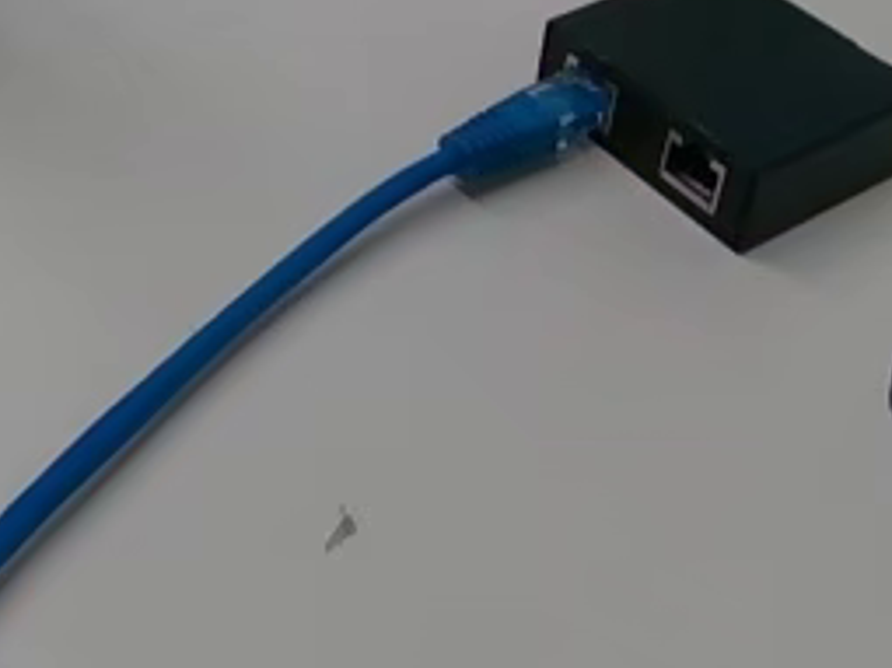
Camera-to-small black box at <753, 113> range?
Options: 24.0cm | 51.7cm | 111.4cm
24.0cm
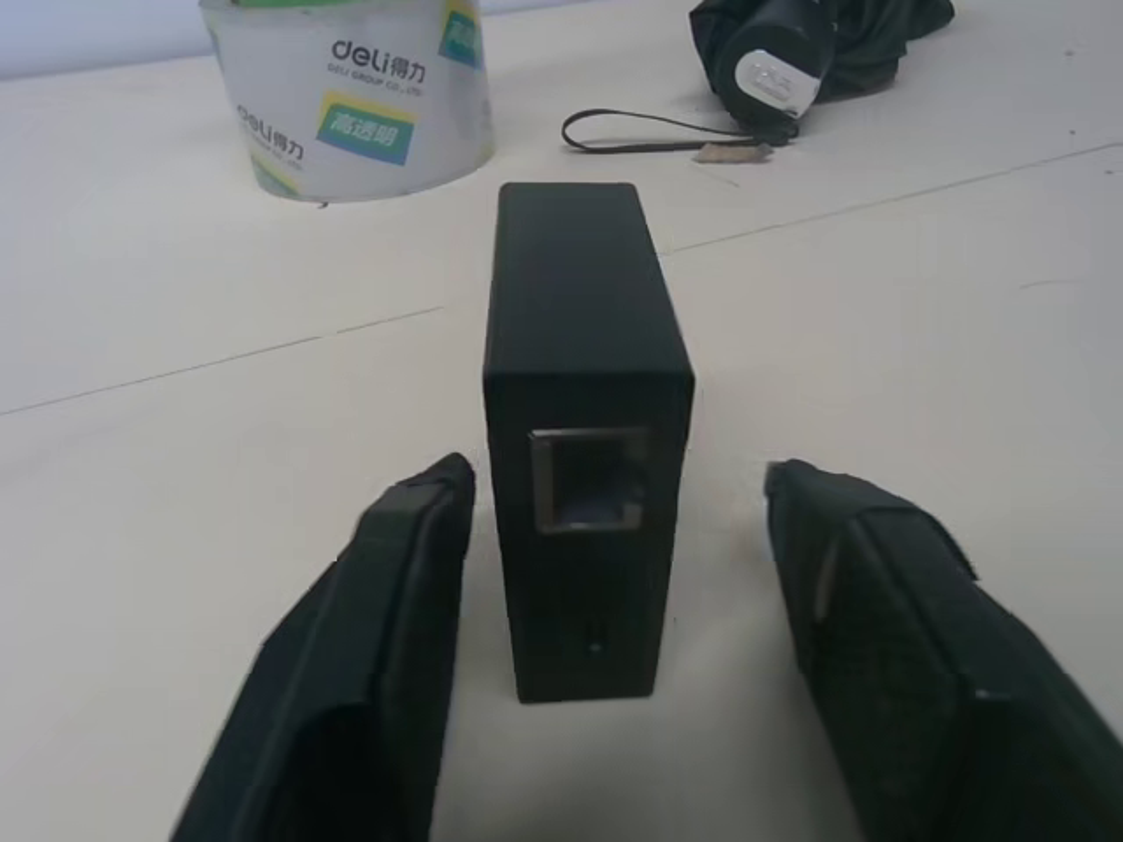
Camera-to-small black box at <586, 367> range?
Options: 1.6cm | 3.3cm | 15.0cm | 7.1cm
7.1cm
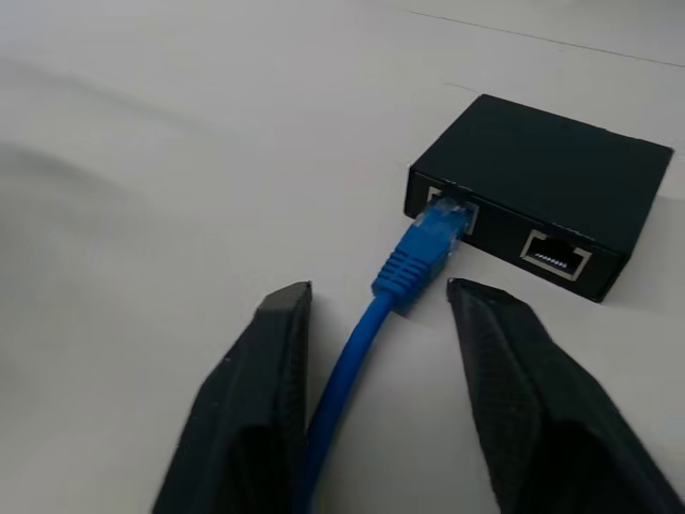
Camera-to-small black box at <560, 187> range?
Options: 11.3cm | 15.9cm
11.3cm
